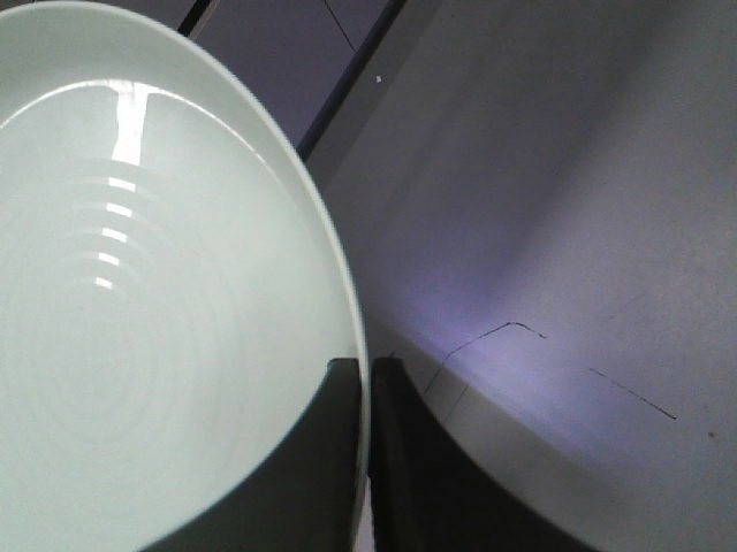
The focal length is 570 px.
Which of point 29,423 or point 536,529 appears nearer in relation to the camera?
point 536,529

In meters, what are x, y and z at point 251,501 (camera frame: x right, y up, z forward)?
(-0.013, -0.028, 0.067)

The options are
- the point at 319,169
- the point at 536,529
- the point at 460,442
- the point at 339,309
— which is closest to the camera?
the point at 536,529

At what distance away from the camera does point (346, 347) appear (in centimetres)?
13.0

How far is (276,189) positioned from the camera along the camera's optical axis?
0.141 m

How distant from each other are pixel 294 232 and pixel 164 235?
37 mm

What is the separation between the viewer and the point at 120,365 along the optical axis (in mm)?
151

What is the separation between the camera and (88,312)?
0.154 m

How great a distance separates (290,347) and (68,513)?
3.09 inches

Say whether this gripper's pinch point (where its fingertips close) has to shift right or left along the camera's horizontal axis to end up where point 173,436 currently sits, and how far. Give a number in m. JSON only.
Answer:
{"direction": "left", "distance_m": 0.050}

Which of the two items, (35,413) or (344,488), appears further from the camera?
(35,413)

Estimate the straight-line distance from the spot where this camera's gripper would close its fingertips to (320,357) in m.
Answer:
0.019

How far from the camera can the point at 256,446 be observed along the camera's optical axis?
13.9 centimetres

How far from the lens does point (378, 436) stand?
0.307 feet

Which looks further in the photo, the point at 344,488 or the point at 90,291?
the point at 90,291

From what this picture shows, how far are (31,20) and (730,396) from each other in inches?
52.03

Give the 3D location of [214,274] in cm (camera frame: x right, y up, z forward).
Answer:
(-3.9, -0.4, 14.5)

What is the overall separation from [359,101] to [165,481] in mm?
2930

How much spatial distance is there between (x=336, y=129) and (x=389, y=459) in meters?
2.978

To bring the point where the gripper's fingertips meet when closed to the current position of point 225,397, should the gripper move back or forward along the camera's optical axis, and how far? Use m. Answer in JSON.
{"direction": "forward", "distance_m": 0.022}

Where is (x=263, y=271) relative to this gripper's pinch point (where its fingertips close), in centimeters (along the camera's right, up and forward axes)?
(-2.6, 2.7, 2.0)

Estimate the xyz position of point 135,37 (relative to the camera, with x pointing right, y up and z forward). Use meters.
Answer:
(-0.056, 0.053, 0.137)

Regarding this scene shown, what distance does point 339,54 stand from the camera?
229.7 cm

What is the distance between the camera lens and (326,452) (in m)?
0.080

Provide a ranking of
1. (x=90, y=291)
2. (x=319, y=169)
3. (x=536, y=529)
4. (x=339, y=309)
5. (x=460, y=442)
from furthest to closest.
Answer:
(x=319, y=169)
(x=460, y=442)
(x=90, y=291)
(x=339, y=309)
(x=536, y=529)

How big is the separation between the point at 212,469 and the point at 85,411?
40 mm

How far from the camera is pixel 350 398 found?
0.096 metres
